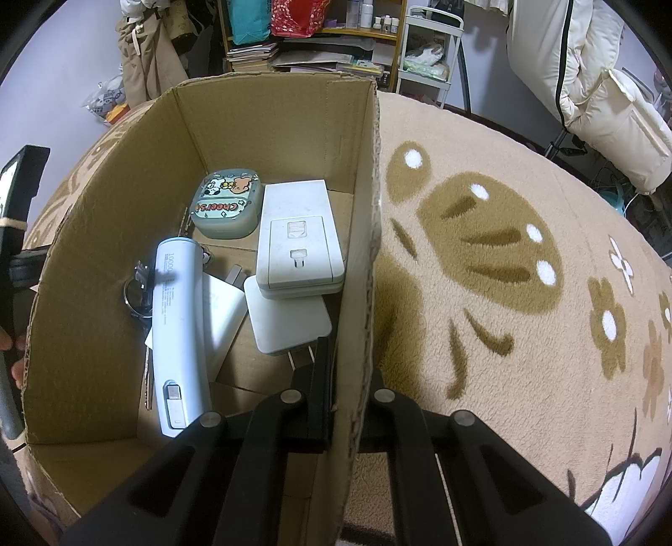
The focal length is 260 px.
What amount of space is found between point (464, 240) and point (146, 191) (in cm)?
25.6

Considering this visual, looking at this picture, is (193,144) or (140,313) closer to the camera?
(140,313)

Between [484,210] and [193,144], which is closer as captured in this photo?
[193,144]

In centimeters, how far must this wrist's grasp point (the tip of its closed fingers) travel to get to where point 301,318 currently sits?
3.3

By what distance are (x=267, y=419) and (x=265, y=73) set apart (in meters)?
0.181

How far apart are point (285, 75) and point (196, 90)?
0.066 meters

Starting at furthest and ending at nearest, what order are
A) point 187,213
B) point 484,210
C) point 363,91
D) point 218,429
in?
point 484,210 → point 187,213 → point 363,91 → point 218,429

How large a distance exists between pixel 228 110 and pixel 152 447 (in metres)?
0.248

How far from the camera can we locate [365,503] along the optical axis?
0.123 m

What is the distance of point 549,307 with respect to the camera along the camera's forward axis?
0.617 ft

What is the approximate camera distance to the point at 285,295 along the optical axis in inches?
5.76

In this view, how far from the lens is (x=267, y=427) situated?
0.209 ft

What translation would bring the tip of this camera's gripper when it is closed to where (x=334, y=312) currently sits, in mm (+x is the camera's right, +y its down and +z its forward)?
(-3, -17, 32)

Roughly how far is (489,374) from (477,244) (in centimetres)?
11.4

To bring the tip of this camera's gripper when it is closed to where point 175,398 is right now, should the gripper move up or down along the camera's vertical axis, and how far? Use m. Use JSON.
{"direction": "down", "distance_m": 0.024}

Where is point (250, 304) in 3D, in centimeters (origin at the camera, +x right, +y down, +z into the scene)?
(-5.2, 1.4, 15.0)

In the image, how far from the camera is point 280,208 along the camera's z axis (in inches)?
6.95

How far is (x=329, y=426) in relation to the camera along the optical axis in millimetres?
72

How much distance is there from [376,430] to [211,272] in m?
0.163

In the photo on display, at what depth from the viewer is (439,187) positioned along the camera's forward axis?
238 millimetres

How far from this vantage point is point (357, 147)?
0.171 meters

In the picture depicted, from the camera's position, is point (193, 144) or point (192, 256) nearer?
point (192, 256)

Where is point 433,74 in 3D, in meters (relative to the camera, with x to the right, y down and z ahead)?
(0.345, -0.739, 0.670)

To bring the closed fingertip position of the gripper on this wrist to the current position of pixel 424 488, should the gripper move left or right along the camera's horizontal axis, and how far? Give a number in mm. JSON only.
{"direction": "right", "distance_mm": 19}

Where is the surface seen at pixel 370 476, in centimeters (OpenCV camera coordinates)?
(2.1, 12.6, 13.2)

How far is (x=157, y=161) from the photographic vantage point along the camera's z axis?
0.136m

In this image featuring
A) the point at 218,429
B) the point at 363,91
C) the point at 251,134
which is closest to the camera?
the point at 218,429
